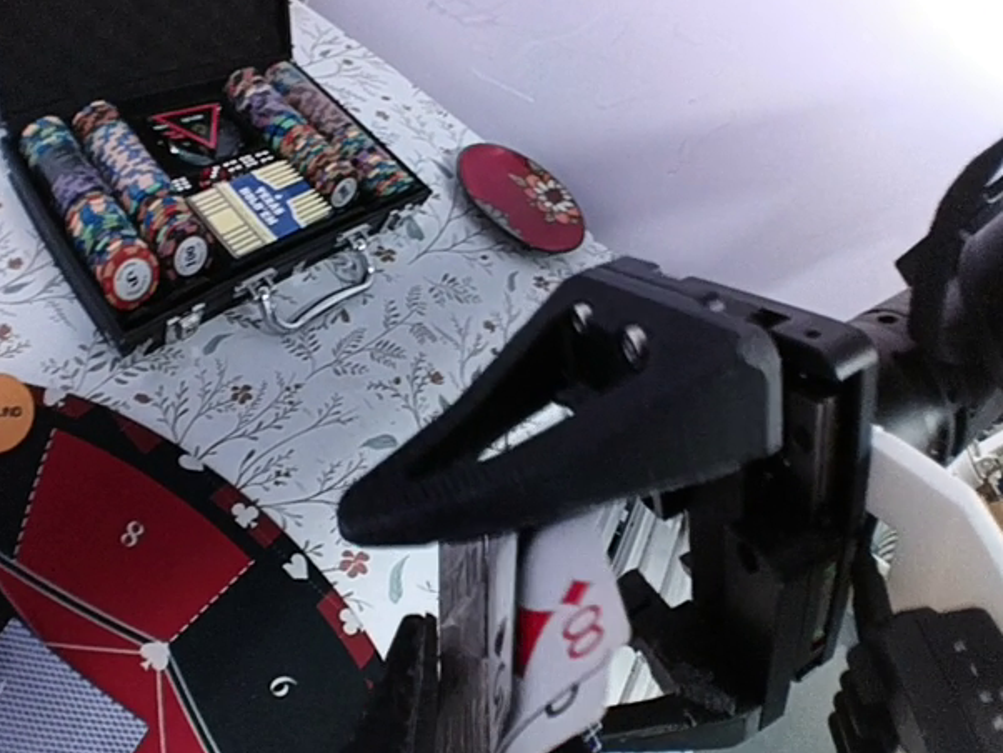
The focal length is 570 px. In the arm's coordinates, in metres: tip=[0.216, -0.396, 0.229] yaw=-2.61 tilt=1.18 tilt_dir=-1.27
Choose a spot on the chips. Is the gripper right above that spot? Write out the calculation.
Chips: at (125, 234)
Going straight down, the gripper lands at: (254, 683)
Error right in the picture ≈ -0.139 m
Error up in the picture ≈ 0.223 m
Picture right, in the arm's axes = (cos(yaw), sin(yaw)) = (cos(-2.61), sin(-2.61)) = (-0.862, -0.507)
Picture up, in the arm's axes = (-sin(yaw), cos(yaw)) = (0.507, -0.862)
Move = error right × picture right + error up × picture up = -0.139 × (-0.862, -0.507) + 0.223 × (0.507, -0.862) = (0.233, -0.122) m
Target = tip + move = (0.216, -0.396) + (0.233, -0.122) = (0.449, -0.518) m
Distance to move = √(0.233² + (-0.122)²) = 0.263 m
Lined up (within 0.02 m)? 0.263 ≥ 0.02, so no
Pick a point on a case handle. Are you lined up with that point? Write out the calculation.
Case handle: at (312, 300)
Going straight down, the gripper lands at: (254, 683)
Error right in the picture ≈ -0.007 m (measured in the arm's xy plane; from this camera angle, the point appears right of the landing spot)
Error up in the picture ≈ 0.257 m
Picture right, in the arm's axes = (cos(yaw), sin(yaw)) = (cos(-2.61), sin(-2.61)) = (-0.862, -0.507)
Picture up, in the arm's axes = (-sin(yaw), cos(yaw)) = (0.507, -0.862)
Move = error right × picture right + error up × picture up = -0.007 × (-0.862, -0.507) + 0.257 × (0.507, -0.862) = (0.136, -0.218) m
Target = tip + move = (0.216, -0.396) + (0.136, -0.218) = (0.352, -0.614) m
Distance to move = √(0.136² + (-0.218)²) = 0.257 m
Lined up (within 0.02 m)? 0.257 ≥ 0.02, so no
